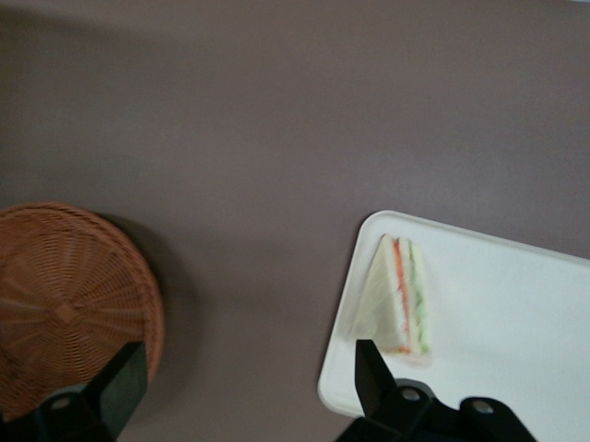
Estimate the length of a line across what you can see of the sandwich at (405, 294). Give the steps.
Actual size ~ 13.5 cm
Edge pixels: (386, 353), (419, 251)
Apparent size = sqrt((419 - 386)**2 + (353 - 251)**2) = 107 px
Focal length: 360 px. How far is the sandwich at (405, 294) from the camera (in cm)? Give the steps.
Depth = focal length * actual size / apparent size = 360 * 13.5 / 107 = 45.4 cm
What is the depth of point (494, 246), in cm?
43.8
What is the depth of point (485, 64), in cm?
43.2
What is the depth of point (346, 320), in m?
0.455
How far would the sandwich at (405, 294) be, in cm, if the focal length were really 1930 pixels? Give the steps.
Depth = focal length * actual size / apparent size = 1930 * 13.5 / 107 = 243.5 cm
